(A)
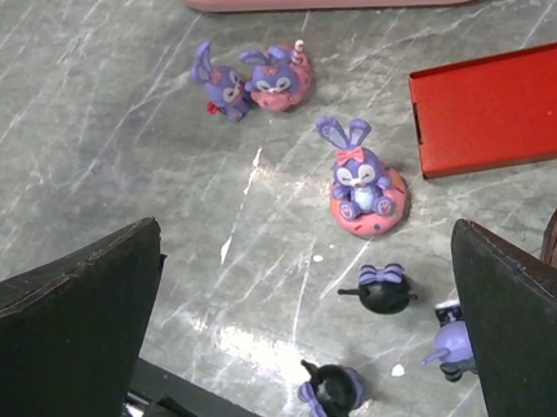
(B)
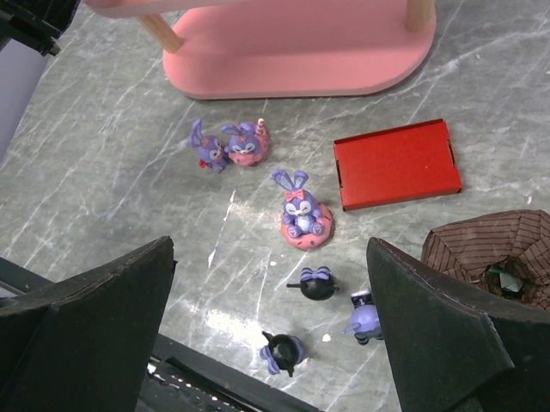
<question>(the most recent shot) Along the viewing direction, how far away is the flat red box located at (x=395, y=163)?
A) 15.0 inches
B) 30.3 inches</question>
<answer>A</answer>
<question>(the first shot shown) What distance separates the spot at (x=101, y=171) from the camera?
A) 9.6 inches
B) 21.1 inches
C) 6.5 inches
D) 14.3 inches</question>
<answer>B</answer>
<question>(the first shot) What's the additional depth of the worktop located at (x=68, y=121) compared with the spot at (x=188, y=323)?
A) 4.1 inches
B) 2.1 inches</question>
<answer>A</answer>
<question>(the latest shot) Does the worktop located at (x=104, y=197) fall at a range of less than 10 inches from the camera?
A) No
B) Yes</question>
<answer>A</answer>
